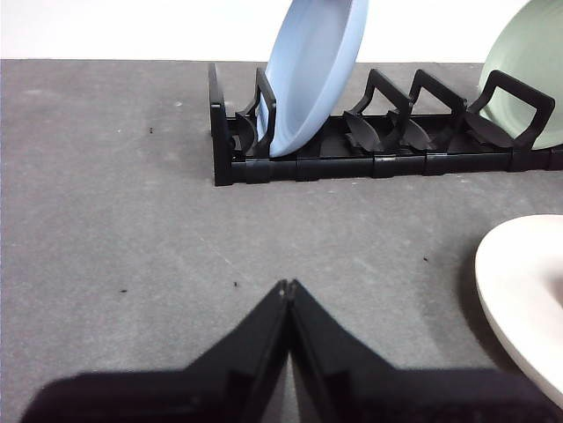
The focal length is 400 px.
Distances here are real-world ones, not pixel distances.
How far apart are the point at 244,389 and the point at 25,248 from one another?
0.287 meters

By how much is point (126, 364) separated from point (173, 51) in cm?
58.2

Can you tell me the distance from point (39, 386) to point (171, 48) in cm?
59.1

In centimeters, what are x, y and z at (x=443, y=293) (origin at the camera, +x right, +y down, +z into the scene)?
(11.0, 5.8, 28.3)

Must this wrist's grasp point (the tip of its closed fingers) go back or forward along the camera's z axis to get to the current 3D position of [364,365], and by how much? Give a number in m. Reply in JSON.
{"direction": "back", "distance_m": 0.054}

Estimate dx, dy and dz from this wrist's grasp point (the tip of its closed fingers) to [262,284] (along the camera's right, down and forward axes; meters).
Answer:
(-0.018, 0.023, 0.145)

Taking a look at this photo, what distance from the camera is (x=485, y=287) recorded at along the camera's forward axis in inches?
9.99

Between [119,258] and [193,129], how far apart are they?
0.720 feet

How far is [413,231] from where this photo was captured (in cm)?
33.9

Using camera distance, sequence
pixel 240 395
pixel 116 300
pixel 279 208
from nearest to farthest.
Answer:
pixel 240 395
pixel 116 300
pixel 279 208

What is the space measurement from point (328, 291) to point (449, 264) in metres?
0.102

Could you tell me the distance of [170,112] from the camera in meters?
0.500

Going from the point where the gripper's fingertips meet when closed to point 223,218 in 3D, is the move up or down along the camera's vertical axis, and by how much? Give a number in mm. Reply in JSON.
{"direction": "up", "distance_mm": 22}

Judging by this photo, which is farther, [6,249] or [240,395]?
[6,249]

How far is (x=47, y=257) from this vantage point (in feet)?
0.930

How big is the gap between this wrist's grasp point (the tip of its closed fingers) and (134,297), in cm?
16.4

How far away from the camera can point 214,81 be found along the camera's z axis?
37.4 cm

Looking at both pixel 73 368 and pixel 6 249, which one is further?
pixel 6 249

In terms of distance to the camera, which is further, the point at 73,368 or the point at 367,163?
the point at 367,163

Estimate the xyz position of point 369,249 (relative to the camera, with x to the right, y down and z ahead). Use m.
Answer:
(0.064, 0.030, 0.316)

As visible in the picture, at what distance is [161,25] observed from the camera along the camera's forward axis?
64.8cm

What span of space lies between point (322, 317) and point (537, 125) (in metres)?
0.421

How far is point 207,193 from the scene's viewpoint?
36.3cm

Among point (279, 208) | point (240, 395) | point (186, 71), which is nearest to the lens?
point (240, 395)

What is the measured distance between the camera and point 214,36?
2.212ft

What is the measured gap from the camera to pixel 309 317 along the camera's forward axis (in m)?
0.101

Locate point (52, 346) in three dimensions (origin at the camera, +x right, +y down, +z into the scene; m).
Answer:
(-0.134, 0.077, 0.228)
